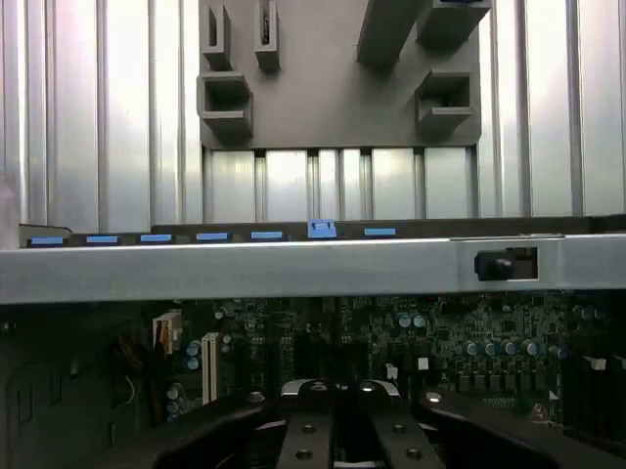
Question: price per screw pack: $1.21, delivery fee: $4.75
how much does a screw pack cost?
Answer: a screw pack costs $1.21.

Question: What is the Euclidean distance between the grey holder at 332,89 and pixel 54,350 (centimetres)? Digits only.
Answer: 24.0

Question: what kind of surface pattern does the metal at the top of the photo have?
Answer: it has straight ridges and grooves running up and down.

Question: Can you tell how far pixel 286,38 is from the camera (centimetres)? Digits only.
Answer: 29.0

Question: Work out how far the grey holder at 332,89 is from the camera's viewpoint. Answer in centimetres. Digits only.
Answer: 28.9

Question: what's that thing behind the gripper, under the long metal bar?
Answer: a circuit board

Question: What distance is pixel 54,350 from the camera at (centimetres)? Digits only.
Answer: 16.7

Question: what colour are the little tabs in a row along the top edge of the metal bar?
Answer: the little tabs are blue.

